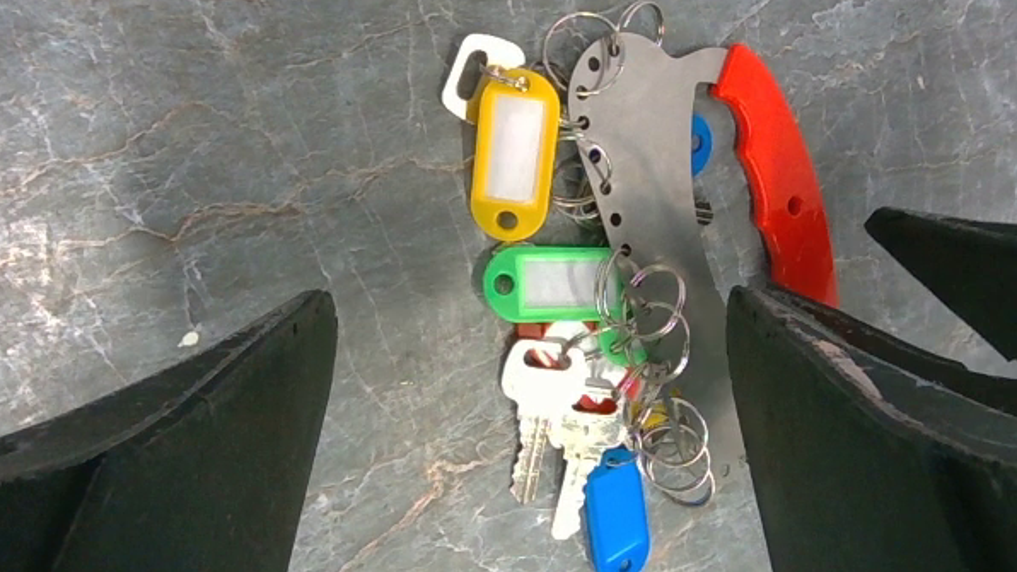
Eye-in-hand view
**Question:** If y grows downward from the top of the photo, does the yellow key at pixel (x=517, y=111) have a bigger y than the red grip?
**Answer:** No.

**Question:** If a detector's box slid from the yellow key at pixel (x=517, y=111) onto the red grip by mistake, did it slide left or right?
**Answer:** Right.

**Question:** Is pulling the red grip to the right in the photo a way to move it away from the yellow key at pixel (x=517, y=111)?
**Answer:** Yes.

